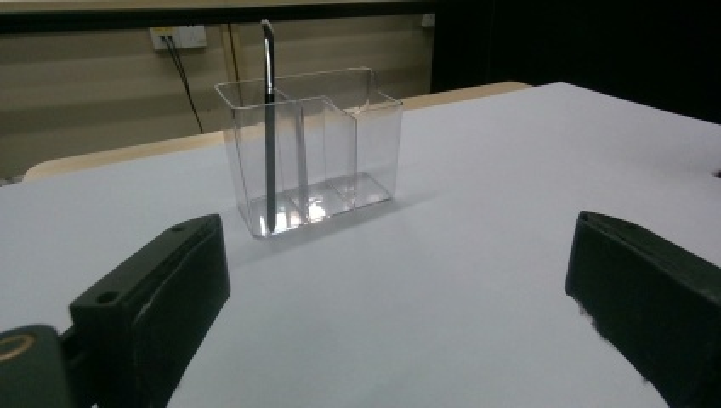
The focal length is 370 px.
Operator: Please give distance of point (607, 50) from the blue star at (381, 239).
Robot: I can't tell, because I don't see any blue star.
